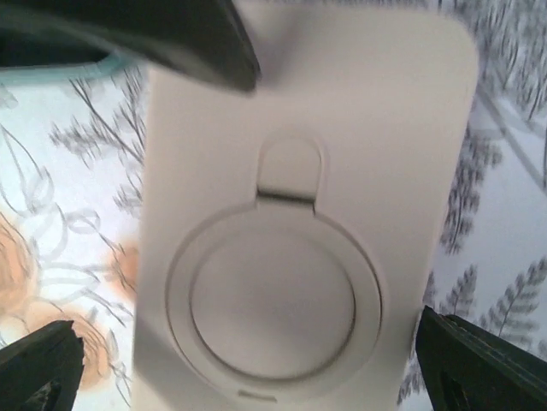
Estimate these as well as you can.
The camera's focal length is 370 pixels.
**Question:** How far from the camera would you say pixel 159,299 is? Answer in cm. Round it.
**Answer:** ~10 cm.

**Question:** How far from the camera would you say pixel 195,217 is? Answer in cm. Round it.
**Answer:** ~9 cm.

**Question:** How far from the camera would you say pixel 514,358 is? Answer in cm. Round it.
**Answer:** ~7 cm.

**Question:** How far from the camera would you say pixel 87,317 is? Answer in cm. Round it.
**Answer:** ~11 cm.

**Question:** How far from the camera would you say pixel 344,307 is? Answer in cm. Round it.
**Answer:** ~9 cm.

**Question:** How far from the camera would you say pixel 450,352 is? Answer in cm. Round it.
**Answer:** ~9 cm.

